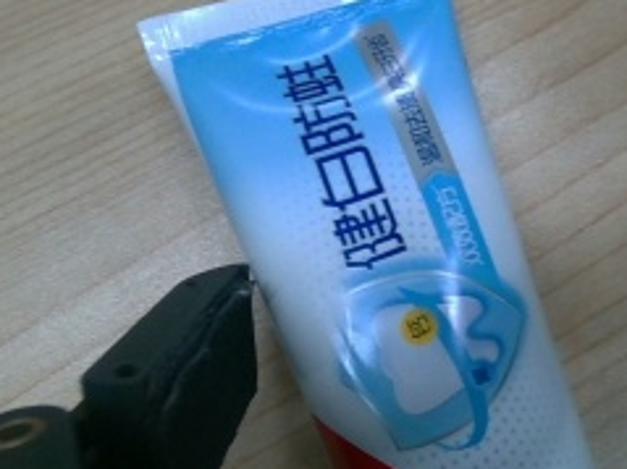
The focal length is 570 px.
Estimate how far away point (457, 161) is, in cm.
9.8
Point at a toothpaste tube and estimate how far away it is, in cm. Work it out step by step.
Location: (310, 72)
Endpoints: (281, 329), (522, 256)
Size in the image = √((522 − 281)² + (329 − 256)²) = 252 px
Real size ≈ 4.3 cm
Depth = focal length × real size / size in the image = 570 × 4.3 / 252 = 9.7 cm
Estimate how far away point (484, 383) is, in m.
0.09
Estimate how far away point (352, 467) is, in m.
0.09
